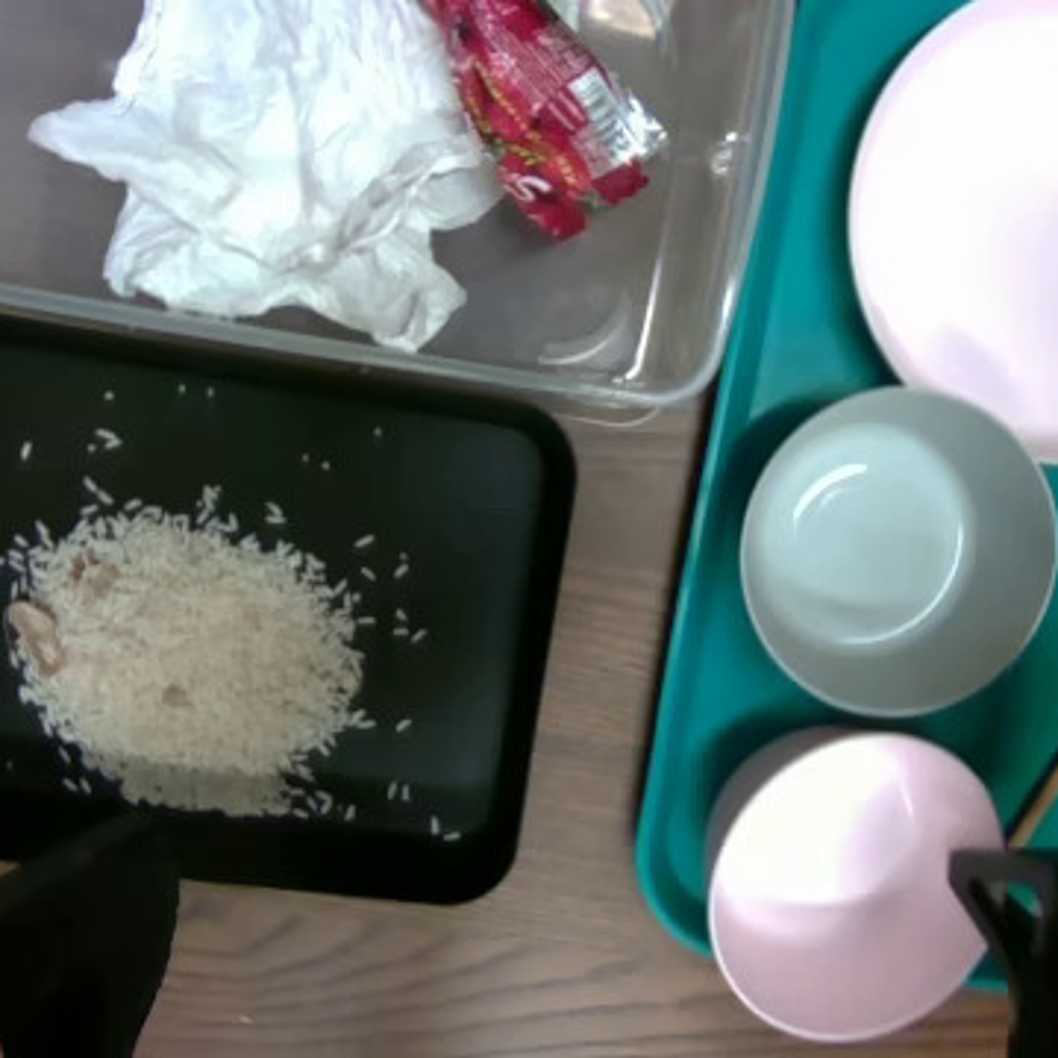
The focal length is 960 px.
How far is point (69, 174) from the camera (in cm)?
34.3
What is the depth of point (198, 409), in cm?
35.9
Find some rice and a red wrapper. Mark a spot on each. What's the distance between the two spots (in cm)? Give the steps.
Rice: at (198, 692), depth: about 36.9 cm
Red wrapper: at (568, 130), depth: about 34.0 cm
Offset across the image: about 25.2 cm
Depth offset = 36.9 - 34.0 = 2.9 cm
Straight-line distance = sqrt(offset across the image^2 + depth offset^2) = sqrt(25.2^2 + 2.9^2) = 25.4 cm
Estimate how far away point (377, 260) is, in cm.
33.6
